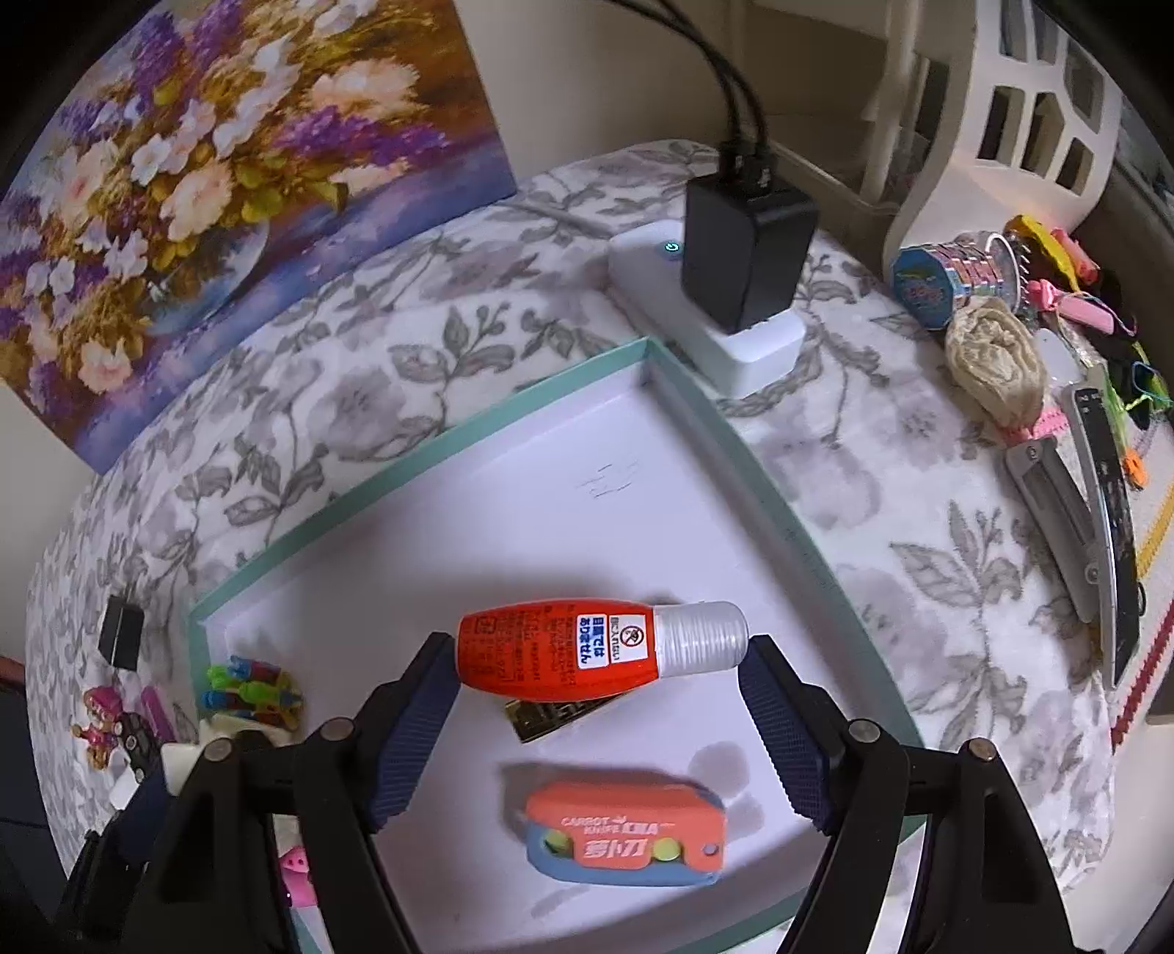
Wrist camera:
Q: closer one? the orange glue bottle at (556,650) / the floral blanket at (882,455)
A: the orange glue bottle
